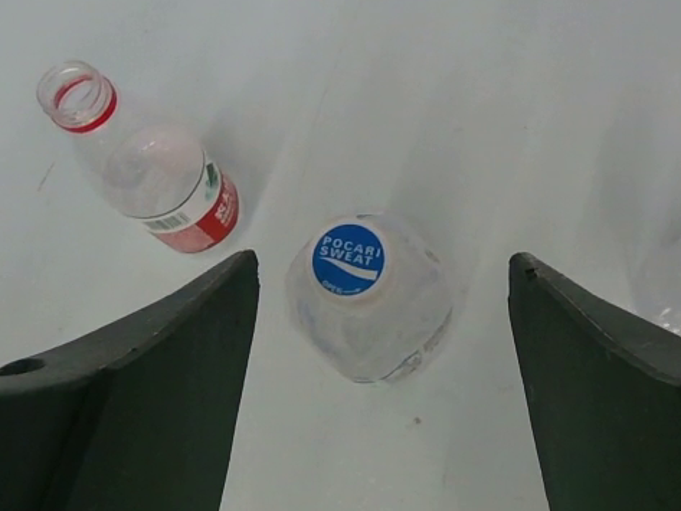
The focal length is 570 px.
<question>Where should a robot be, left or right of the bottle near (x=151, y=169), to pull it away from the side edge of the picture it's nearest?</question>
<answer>right</answer>
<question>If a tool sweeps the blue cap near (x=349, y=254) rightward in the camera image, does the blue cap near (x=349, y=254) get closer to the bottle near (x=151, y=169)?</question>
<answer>no</answer>
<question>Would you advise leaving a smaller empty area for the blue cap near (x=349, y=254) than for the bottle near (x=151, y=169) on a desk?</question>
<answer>yes</answer>
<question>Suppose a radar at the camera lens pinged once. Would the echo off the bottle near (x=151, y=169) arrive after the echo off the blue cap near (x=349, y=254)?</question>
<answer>yes</answer>
